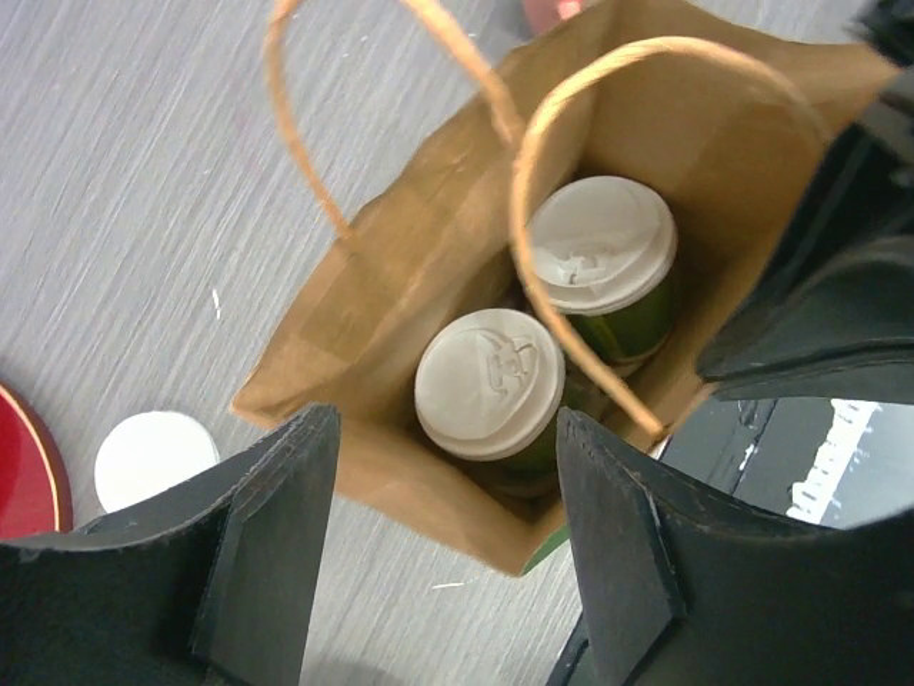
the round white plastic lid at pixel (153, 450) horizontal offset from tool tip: Left: 0.226 meters.
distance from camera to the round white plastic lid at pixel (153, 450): 0.421 meters.
